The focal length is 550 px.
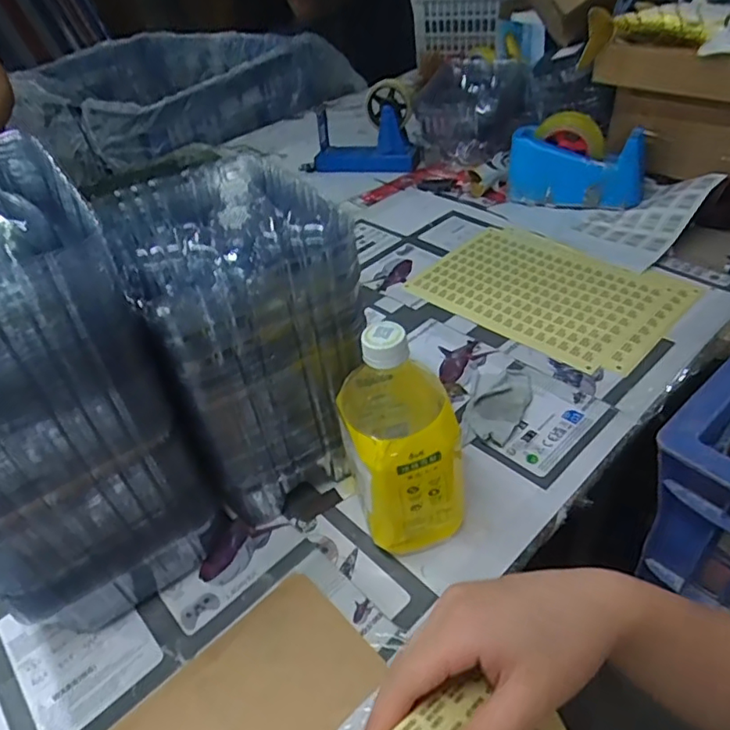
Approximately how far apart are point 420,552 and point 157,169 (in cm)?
103.7

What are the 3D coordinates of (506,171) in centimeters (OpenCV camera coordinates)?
(23.9, -32.5, 92.2)

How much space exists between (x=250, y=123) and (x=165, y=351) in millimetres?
1198

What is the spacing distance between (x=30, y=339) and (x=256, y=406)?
164 mm

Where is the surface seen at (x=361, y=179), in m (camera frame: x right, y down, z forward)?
(-0.007, -0.348, 1.027)

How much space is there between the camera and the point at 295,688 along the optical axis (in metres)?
0.390

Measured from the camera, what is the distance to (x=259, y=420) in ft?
1.379

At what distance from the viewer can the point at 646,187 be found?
2.819 feet

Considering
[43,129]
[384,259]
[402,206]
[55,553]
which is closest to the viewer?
[55,553]

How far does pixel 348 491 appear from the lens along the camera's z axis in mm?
510

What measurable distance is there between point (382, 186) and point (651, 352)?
0.574 m

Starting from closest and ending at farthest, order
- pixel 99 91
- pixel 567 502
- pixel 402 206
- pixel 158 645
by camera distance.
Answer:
pixel 158 645 → pixel 567 502 → pixel 402 206 → pixel 99 91

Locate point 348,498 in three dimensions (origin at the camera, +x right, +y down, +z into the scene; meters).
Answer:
(-0.015, 0.123, 0.505)

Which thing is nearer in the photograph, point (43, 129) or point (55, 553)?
point (55, 553)

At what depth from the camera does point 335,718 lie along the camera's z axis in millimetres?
378

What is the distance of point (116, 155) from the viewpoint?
125.0 cm

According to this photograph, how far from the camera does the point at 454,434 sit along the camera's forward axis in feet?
1.261

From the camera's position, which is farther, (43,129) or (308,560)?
(43,129)

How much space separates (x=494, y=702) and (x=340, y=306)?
0.862 ft

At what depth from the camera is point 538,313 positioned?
69.6 cm

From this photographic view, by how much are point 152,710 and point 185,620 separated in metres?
0.064

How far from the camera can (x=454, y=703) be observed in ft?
0.903

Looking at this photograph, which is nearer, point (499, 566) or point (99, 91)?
point (499, 566)
